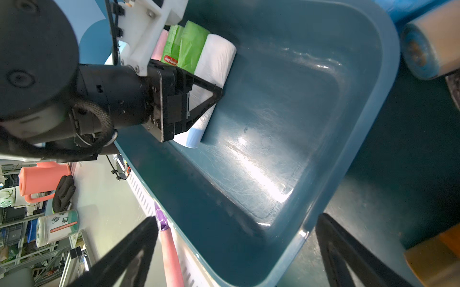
<question>The green roll at (195,34): does the gripper go up or down in its camera picture to point straight at it?</question>
<answer>Up.</answer>
<question>I'm aiming for the green roll at (195,34): left or right from here?</question>
<answer>Left.</answer>
<question>In the direction the gripper is pointing, how far off is the green roll at (195,34)?</question>
<answer>0.205m.</answer>
